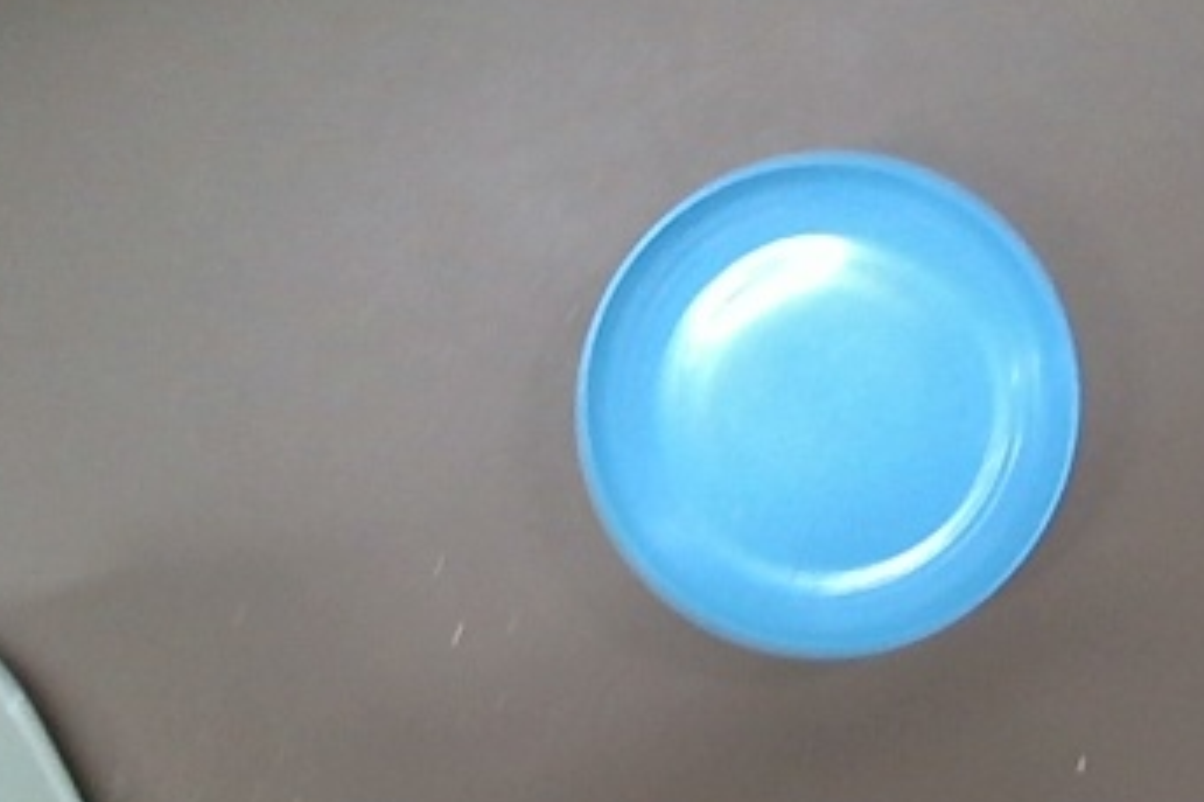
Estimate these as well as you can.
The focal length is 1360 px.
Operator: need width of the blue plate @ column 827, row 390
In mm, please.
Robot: approx. 200mm
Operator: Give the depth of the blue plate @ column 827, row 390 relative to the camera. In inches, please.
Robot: approx. 21.7in
